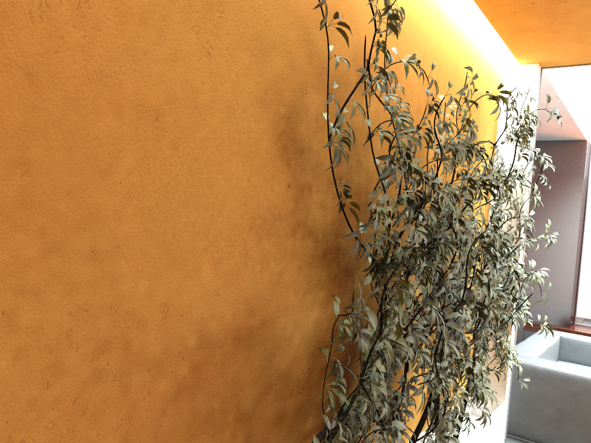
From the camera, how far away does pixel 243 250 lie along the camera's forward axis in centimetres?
168

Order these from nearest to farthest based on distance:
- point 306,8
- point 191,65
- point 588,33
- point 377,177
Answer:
point 191,65, point 306,8, point 377,177, point 588,33

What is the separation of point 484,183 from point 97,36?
1895 mm

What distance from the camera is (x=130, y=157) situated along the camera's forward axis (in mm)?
1300

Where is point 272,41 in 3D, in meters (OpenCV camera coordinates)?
(-0.08, -0.60, 1.72)

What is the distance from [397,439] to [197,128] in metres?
1.14

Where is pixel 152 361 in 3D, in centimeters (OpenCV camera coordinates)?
(-39, 39, 141)

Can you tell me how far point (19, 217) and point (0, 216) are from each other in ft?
0.13

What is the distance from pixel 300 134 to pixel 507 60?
9.30 ft

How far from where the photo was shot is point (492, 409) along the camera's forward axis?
3916 mm

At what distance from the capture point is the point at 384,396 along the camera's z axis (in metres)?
2.29

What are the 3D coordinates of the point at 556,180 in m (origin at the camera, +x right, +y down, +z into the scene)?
(3.39, -0.53, 6.65)

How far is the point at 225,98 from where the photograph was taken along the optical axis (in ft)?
5.11

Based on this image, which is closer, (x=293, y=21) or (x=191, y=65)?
(x=191, y=65)

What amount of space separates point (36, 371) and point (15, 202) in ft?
1.25

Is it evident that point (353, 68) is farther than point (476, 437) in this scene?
No

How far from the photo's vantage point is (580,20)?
307cm

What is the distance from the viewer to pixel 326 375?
2.18m

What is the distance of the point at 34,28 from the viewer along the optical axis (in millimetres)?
1080

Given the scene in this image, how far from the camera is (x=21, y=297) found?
110 cm

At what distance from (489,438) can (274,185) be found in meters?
2.83

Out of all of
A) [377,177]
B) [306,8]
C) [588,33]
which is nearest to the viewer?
[306,8]

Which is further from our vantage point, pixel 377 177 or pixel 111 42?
pixel 377 177
